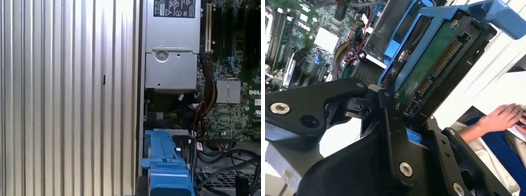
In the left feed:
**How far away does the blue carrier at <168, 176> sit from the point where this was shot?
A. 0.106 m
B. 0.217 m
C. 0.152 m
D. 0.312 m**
A

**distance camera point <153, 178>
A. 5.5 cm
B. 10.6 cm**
B

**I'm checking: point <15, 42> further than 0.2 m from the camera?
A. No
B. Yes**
B

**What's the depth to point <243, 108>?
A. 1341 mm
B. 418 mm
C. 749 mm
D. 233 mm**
B

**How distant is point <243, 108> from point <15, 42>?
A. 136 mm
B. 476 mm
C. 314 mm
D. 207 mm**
B

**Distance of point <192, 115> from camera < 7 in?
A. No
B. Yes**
A

